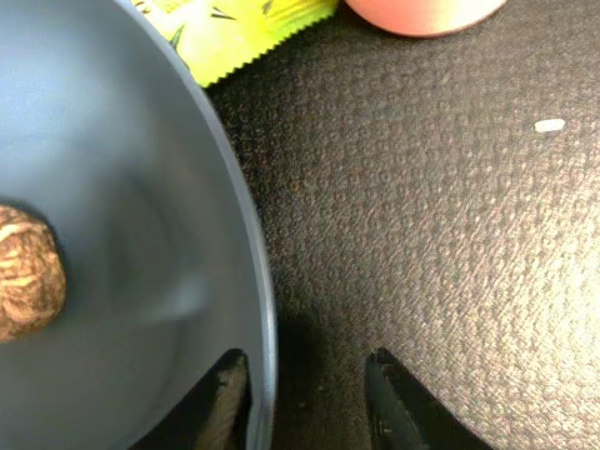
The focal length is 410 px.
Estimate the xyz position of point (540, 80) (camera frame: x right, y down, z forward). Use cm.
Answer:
(6.8, -4.1, 11.2)

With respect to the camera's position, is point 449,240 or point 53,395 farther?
point 53,395

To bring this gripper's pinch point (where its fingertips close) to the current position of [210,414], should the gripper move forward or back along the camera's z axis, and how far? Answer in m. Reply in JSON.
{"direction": "back", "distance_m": 0.031}

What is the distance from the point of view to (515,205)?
0.11m

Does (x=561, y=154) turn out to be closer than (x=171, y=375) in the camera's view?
Yes

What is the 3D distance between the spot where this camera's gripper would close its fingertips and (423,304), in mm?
43

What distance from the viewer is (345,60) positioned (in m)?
0.12

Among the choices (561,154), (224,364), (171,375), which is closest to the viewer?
(224,364)

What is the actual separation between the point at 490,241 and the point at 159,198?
10.0cm

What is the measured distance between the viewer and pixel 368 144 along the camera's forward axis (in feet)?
0.40

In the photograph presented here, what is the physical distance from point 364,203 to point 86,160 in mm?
94

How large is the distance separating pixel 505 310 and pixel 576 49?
76mm

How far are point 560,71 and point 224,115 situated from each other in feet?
0.33

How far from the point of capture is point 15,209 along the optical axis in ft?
0.47

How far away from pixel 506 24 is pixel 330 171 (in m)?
0.07

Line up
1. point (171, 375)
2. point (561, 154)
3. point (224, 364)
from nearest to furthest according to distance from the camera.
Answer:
point (224, 364), point (561, 154), point (171, 375)

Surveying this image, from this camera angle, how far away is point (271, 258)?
0.13m

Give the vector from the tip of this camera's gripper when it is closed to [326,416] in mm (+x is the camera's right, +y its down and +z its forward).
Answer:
(7, 25, 28)

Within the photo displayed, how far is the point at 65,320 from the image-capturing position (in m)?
0.14

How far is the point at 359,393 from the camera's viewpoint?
4.76 inches

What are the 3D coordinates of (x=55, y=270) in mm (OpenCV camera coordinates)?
(-84, 16, 140)

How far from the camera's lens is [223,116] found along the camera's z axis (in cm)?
13.2

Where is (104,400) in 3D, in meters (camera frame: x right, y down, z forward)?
(-0.066, 0.059, 0.137)

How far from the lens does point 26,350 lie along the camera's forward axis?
14.5cm

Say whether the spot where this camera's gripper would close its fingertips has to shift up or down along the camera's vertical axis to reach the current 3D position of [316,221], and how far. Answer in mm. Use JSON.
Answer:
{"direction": "up", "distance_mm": 35}
